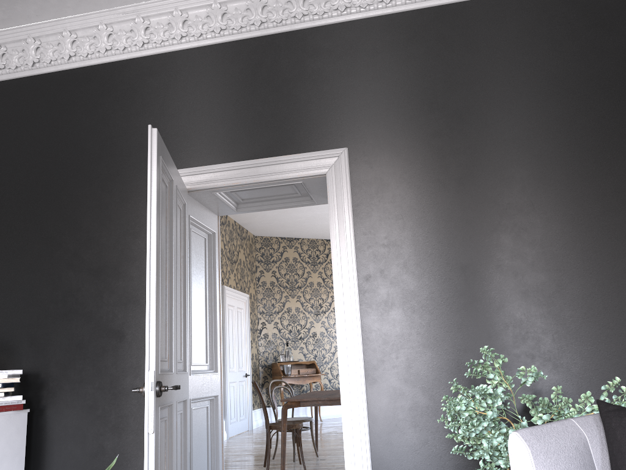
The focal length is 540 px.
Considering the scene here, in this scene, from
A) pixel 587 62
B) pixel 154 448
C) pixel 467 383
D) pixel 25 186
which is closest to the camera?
pixel 154 448

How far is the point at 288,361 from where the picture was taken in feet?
35.8

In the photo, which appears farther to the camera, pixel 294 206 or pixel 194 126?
pixel 294 206

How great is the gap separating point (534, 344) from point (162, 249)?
2282 millimetres

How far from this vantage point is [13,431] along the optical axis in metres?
3.60

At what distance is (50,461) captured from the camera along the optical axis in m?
3.74

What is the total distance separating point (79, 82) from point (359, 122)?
7.58ft

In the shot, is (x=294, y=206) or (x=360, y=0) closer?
(x=360, y=0)

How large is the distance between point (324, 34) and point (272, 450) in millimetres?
5462

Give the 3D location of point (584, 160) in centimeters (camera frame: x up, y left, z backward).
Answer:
(55, -173, -346)

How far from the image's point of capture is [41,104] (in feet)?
14.4

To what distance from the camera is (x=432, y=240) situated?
354 centimetres

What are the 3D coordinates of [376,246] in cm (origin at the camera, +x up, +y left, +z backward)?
(0, -42, -361)

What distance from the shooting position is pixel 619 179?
3391 mm

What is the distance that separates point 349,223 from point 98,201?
1.93m

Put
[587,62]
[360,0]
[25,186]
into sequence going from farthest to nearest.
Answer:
1. [25,186]
2. [360,0]
3. [587,62]

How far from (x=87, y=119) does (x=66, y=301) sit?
1431mm

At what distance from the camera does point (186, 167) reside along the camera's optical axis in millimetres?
4008

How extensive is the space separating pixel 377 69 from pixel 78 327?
2836mm

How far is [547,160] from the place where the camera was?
3503 millimetres

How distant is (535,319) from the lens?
10.9ft

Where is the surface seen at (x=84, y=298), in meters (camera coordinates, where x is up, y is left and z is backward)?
(-0.39, 1.66, -3.95)

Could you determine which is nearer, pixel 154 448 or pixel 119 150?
pixel 154 448
